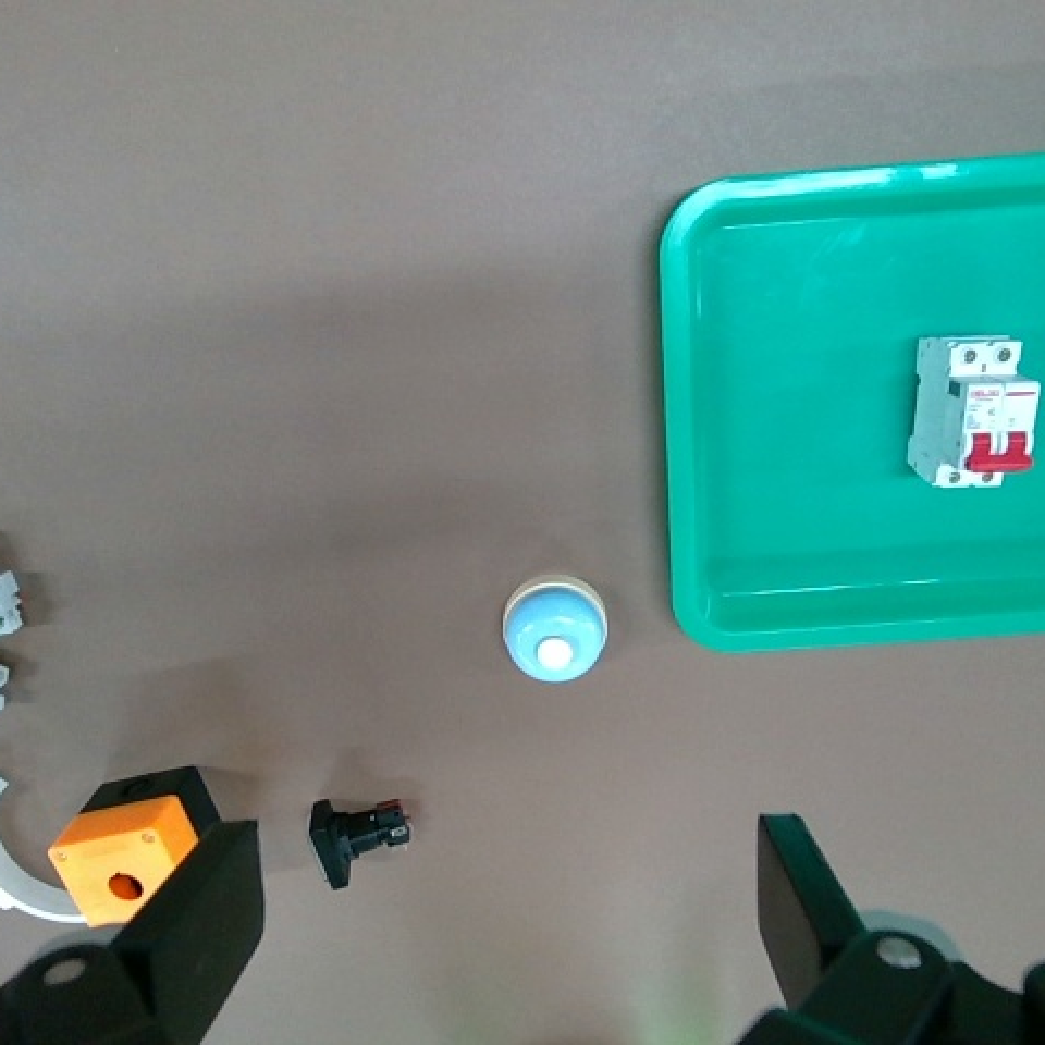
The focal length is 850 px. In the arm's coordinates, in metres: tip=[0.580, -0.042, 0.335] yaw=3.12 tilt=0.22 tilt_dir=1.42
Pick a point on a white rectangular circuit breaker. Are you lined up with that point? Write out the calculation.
White rectangular circuit breaker: at (974, 423)
Spot straight below the gripper: (555, 432)
Gap right in the image ≈ 0.210 m
Gap up in the image ≈ 0.018 m
Image right, in the arm's axes = (cos(yaw), sin(yaw)) = (cos(3.12), sin(3.12)) = (-1.000, 0.022)
Image up, in the arm's axes = (-sin(yaw), cos(yaw)) = (-0.022, -1.000)
Move = gap right * image right + gap up * image up = 0.210 * (-1.000, 0.022) + 0.018 * (-0.022, -1.000) = (-0.210, -0.013) m
New position = tip + move = (0.580, -0.042) + (-0.210, -0.013) = (0.370, -0.055) m
Distance to move = sqrt((-0.210)^2 + (-0.013)^2) = 0.210 m
Lined up (within 0.02 m)? 0.210 >= 0.02, so no
